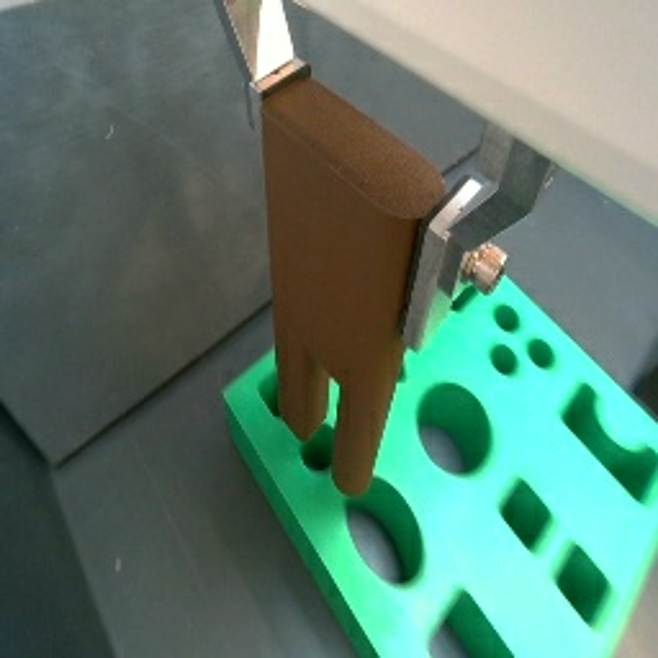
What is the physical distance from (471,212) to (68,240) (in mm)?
273

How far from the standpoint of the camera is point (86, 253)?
0.921 ft

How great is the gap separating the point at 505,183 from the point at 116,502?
293mm

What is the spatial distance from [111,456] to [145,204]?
144 mm

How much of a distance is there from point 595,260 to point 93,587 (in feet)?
1.690

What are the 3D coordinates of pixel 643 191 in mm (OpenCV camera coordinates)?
(49, -16, 60)

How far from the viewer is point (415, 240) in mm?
115

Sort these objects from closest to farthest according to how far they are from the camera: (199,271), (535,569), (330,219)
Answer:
1. (330,219)
2. (535,569)
3. (199,271)

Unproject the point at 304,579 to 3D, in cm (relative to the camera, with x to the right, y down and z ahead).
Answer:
(-1.1, 12.6, 27.1)

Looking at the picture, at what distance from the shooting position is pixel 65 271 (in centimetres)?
27.5

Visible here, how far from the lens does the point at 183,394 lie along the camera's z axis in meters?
0.328

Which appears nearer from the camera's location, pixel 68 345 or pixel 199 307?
pixel 68 345

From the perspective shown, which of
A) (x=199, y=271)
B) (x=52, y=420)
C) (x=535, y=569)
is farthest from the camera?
(x=199, y=271)

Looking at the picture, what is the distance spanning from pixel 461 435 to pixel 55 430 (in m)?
0.300

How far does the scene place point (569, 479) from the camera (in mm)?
263

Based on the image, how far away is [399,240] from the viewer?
11.4 centimetres

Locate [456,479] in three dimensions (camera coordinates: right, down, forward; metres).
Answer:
(0.087, 0.071, 0.258)

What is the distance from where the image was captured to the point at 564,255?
0.436 meters

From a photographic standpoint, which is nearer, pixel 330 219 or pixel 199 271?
pixel 330 219

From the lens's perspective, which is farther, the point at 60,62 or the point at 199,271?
the point at 199,271

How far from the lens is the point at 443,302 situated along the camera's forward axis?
4.92 inches

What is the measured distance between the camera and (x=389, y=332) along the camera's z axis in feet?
0.453

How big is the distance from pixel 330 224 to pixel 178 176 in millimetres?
221
